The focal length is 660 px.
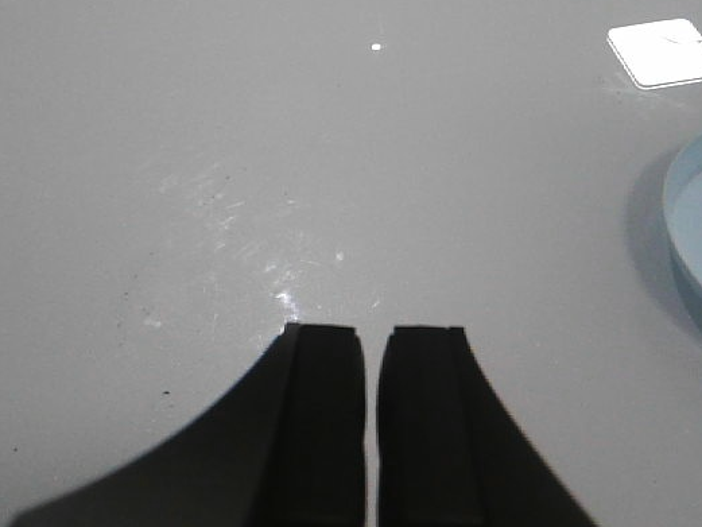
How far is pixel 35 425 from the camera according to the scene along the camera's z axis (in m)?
0.342

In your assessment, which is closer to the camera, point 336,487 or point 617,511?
point 336,487

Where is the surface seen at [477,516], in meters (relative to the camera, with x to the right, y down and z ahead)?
(0.014, 0.027, 0.073)

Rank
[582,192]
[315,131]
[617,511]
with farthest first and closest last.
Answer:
[315,131] > [582,192] > [617,511]

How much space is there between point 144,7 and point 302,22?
0.457 feet

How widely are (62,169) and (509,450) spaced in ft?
1.414

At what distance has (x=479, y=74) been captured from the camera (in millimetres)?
478

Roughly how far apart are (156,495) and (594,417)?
29.3 centimetres

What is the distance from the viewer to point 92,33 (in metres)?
0.540

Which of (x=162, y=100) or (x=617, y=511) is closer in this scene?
(x=617, y=511)

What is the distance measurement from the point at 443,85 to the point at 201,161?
181 mm

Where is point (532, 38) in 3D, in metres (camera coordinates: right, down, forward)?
(0.141, -0.174, 0.498)

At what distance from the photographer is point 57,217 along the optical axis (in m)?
0.424

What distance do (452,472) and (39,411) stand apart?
31.9cm

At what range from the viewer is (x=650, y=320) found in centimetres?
35.1

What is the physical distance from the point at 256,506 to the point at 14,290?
1.215ft

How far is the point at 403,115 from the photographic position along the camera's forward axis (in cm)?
45.8

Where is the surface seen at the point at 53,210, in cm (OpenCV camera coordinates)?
(-18.8, -3.4, 42.7)

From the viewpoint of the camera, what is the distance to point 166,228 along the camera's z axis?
412mm

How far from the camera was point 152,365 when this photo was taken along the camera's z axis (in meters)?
0.356

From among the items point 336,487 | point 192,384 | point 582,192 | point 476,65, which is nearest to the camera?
point 336,487

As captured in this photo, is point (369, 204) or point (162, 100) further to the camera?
point (162, 100)

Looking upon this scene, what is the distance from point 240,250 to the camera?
39.7 cm
